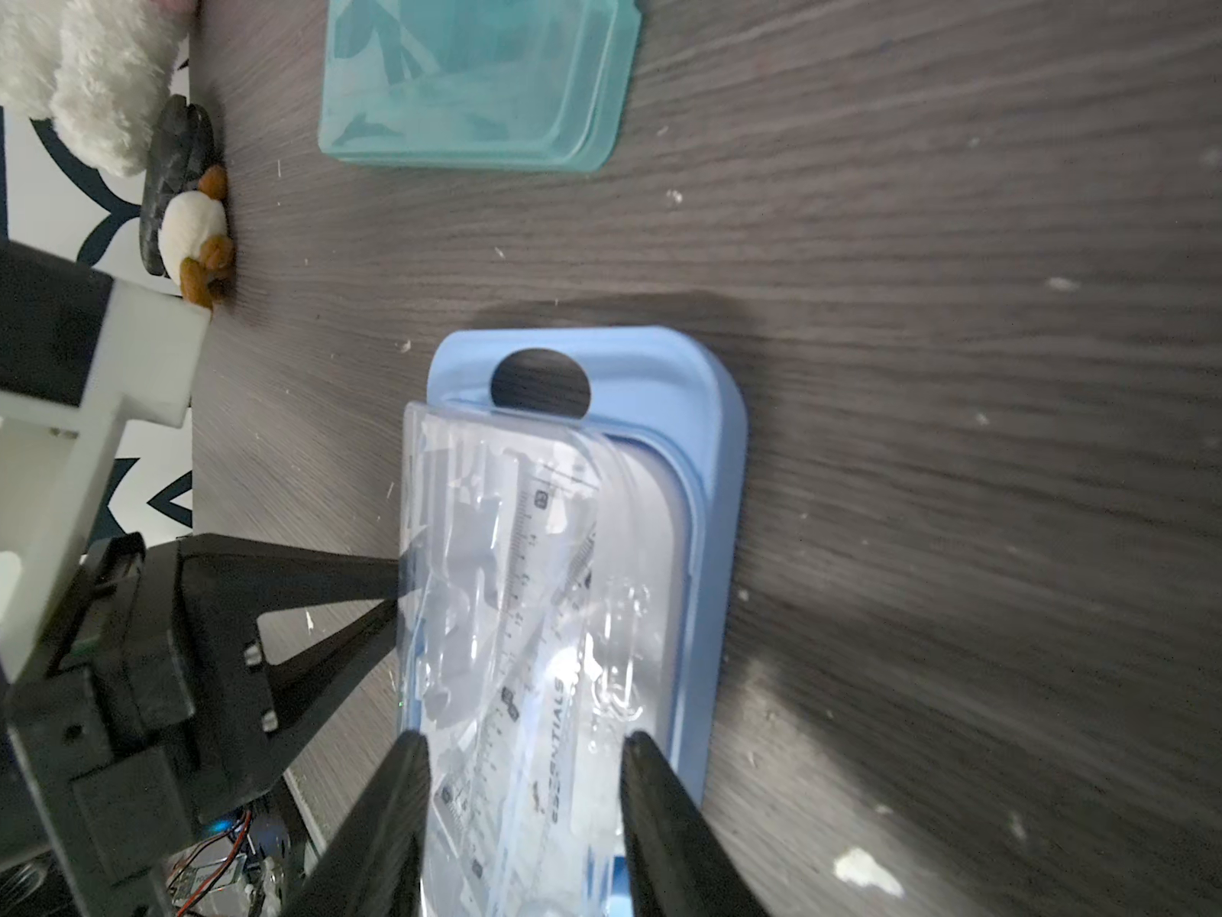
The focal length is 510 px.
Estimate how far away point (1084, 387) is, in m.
0.073
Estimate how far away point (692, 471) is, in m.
0.102
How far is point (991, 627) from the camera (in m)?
0.081
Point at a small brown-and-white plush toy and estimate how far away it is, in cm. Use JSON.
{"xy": [198, 250], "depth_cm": 37.3}
